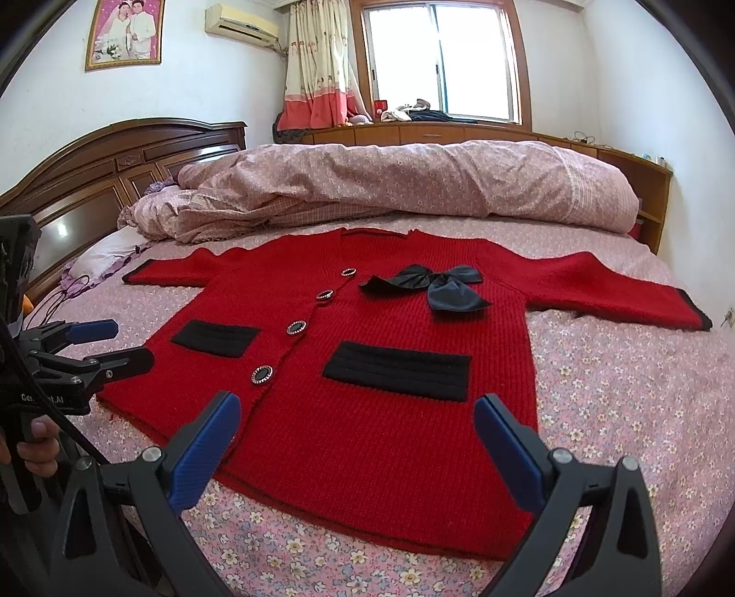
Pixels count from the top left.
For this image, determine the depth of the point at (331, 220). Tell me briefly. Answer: I'd estimate 62.0cm.
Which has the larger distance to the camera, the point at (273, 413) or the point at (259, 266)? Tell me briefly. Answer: Farther: the point at (259, 266)
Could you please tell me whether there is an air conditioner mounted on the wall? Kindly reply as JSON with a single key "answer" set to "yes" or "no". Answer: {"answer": "yes"}
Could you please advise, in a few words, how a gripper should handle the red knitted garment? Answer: Grip the fabric gently, avoiding the buttons.
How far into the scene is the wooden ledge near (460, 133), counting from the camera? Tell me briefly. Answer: The camera is 173.4cm from the wooden ledge near (460, 133).
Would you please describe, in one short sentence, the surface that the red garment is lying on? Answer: It is lying on a bed covered with a pink floral sheet.
